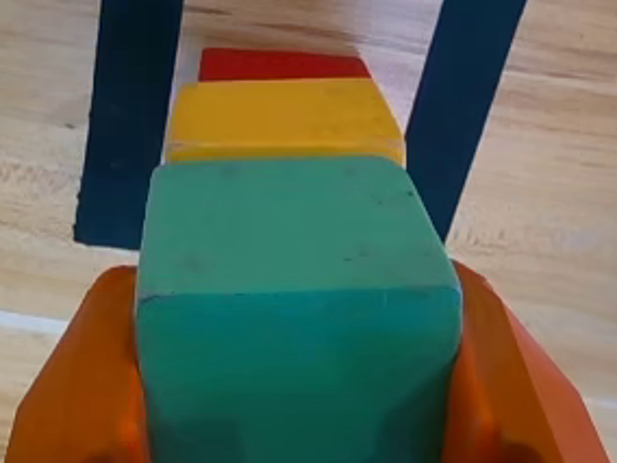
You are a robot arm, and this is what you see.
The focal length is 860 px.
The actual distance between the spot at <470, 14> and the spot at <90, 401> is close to 0.150 m.
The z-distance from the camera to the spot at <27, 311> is 0.243 m.
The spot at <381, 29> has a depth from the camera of 0.214 m.
